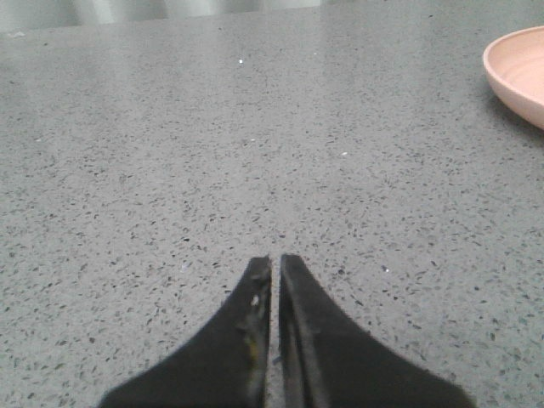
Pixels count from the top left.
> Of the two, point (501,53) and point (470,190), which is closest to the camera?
point (470,190)
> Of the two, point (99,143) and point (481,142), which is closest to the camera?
point (481,142)
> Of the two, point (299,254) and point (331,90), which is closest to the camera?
point (299,254)
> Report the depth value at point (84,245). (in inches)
8.0 inches
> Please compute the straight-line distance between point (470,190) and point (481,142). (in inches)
2.0 inches
